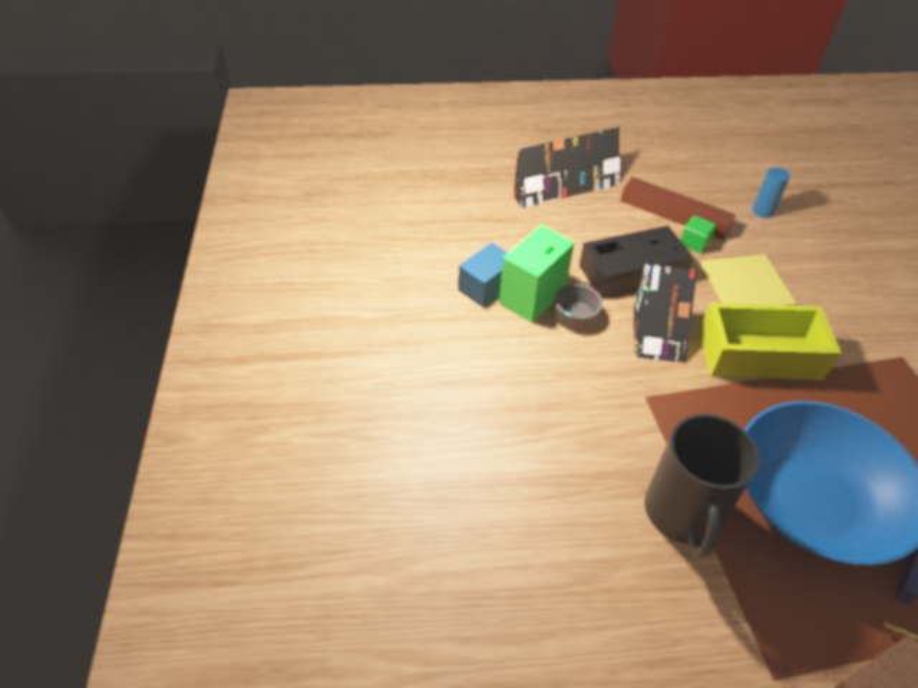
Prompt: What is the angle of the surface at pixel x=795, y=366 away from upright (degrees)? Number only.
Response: 0

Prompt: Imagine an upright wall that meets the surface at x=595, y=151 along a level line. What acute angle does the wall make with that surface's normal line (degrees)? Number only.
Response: 70

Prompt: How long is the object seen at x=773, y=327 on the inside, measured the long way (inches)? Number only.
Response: 4

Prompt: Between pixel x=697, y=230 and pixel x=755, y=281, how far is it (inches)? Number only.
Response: 4

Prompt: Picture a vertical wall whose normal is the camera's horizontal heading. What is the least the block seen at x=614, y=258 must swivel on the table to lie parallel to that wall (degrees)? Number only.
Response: 18

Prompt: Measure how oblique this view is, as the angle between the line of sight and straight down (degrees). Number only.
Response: 41

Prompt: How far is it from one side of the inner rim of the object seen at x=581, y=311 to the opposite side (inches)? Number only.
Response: 2

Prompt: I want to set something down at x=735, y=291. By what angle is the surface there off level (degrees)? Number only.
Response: 0

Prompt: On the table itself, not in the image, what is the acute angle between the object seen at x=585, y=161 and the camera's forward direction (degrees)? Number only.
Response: 67

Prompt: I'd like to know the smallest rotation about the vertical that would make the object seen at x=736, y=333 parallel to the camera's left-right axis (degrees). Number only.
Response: 2

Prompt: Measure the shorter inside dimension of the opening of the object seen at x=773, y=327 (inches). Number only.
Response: 2

